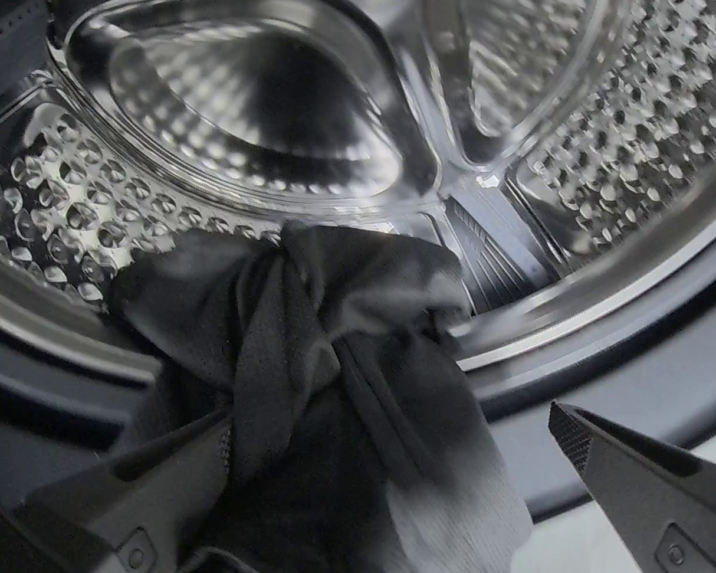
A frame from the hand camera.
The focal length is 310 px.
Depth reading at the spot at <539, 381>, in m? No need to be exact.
The picture puts the spot at <539, 381> at a depth of 0.12 metres.

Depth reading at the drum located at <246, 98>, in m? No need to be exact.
The picture puts the drum located at <246, 98> at a depth of 0.23 metres.

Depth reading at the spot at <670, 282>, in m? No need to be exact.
The picture puts the spot at <670, 282> at a depth of 0.09 metres.

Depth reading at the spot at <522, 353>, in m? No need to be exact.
The picture puts the spot at <522, 353> at a depth of 0.13 metres.

